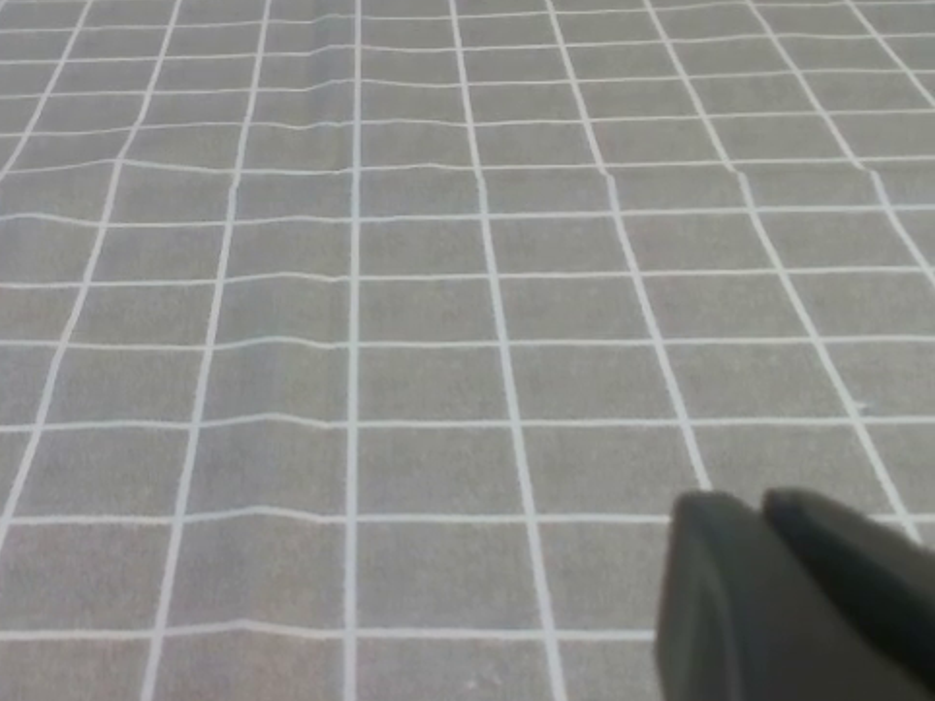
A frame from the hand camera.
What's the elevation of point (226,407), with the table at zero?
0 centimeters
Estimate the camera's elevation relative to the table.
23 centimeters
